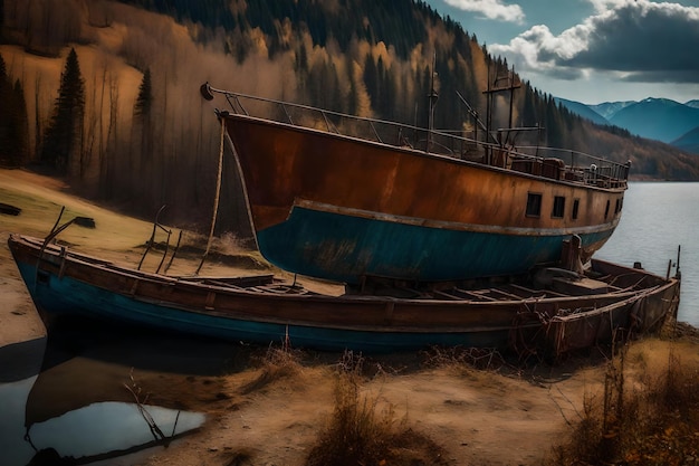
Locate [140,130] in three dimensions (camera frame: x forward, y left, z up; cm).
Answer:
(5794, 2522, 1237)

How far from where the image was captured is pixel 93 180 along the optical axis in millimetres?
48375

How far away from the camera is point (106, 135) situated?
55.9 metres

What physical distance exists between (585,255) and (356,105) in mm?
65333

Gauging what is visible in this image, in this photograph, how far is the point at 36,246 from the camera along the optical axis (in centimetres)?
972

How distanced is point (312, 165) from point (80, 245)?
16.2 metres

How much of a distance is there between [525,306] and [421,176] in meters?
3.58

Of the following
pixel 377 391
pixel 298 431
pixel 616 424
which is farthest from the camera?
pixel 377 391

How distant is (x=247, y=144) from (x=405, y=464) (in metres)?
6.63

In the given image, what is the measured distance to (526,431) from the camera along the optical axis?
6410 mm

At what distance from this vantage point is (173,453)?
6.24 metres

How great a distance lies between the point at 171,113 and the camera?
6191 cm

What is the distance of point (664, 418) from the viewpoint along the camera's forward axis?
6.19 metres

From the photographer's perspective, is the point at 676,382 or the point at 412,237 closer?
the point at 676,382

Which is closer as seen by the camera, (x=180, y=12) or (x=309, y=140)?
(x=309, y=140)

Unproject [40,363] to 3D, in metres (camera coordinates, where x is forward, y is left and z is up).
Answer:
(8.82, 5.66, -2.40)

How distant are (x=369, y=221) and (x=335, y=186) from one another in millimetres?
1106

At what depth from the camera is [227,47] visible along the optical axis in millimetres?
74312

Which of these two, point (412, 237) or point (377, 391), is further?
point (412, 237)

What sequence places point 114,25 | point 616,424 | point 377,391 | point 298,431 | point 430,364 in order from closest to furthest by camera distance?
point 616,424, point 298,431, point 377,391, point 430,364, point 114,25

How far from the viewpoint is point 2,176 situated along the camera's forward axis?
115ft

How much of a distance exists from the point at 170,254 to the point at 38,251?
15.3 metres

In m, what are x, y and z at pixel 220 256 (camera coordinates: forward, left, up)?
(24.33, 6.52, -1.19)
